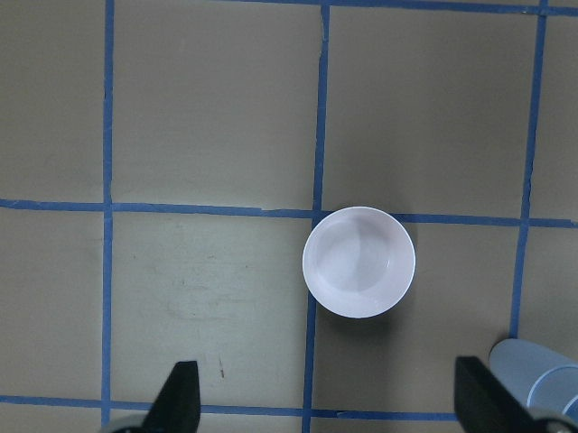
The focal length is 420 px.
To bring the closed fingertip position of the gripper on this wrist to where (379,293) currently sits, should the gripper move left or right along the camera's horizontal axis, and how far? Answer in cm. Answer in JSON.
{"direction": "right", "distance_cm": 8.7}

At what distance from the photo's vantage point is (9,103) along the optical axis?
474 mm

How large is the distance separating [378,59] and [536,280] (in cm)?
31.6

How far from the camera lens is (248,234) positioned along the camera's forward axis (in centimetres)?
48.7

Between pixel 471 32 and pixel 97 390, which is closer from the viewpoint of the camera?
pixel 471 32

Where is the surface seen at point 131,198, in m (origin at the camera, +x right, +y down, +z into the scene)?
(-0.184, -0.023, 0.483)

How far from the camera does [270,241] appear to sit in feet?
1.599

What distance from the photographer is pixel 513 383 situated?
42.4cm

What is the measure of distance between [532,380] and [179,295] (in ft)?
1.242

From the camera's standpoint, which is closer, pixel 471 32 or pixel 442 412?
pixel 471 32

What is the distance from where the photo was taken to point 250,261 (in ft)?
1.604

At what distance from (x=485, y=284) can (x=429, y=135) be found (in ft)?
0.612

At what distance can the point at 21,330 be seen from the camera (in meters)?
0.494

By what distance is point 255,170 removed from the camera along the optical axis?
481mm

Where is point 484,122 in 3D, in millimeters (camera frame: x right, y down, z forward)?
(220, -110, 477)

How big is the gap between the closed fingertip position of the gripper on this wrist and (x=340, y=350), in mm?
355

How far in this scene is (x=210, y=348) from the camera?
0.497 m

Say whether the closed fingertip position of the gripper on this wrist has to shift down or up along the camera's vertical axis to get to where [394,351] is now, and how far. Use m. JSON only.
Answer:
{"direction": "down", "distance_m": 0.101}

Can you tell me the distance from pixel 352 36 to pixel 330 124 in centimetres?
10.1

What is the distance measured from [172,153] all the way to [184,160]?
0.049ft

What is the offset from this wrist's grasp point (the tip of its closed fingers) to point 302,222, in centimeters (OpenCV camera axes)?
(0.1, -5.3, 32.5)

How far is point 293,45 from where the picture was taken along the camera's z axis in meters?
0.470

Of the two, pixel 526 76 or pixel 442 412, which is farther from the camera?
pixel 442 412

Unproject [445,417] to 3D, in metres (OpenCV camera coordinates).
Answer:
(0.186, 0.240, 0.504)

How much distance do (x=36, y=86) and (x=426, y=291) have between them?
1.661ft
